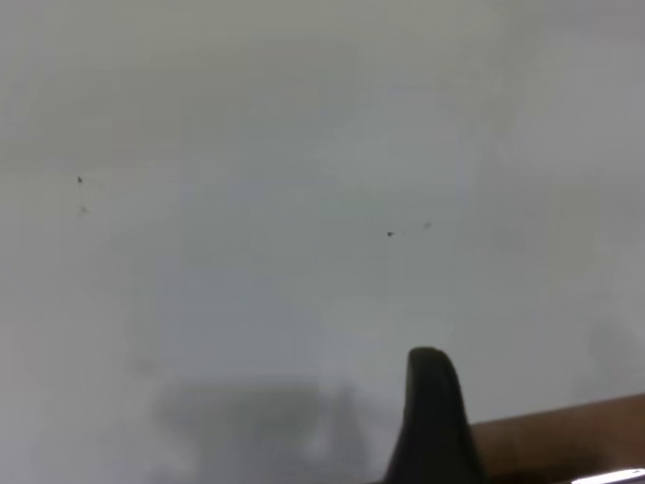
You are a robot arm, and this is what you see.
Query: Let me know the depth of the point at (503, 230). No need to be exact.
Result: 46 centimeters.
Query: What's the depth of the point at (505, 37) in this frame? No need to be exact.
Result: 48 centimeters.
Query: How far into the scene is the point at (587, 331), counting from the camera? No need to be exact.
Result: 45 centimeters.
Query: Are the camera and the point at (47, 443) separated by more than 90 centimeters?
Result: Nope.
